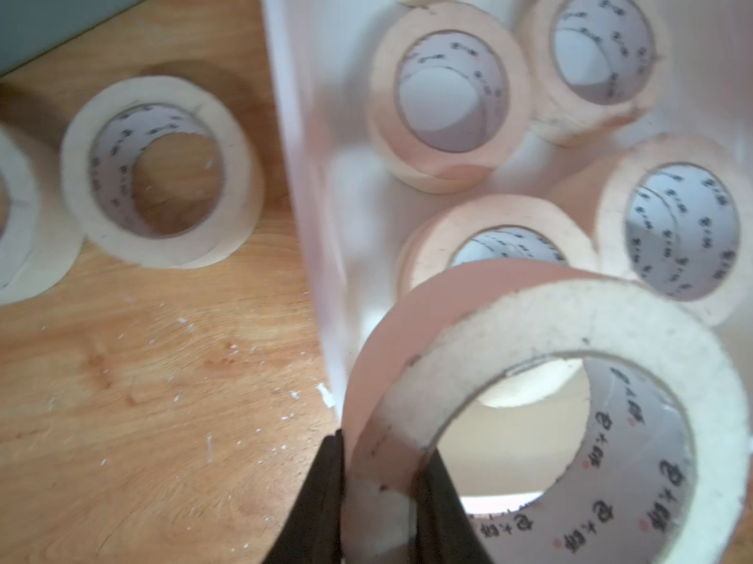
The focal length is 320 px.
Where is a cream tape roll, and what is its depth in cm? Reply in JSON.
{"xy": [142, 109], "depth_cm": 20.7}
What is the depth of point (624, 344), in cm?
7.5
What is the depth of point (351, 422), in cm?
8.0
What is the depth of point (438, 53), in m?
0.237
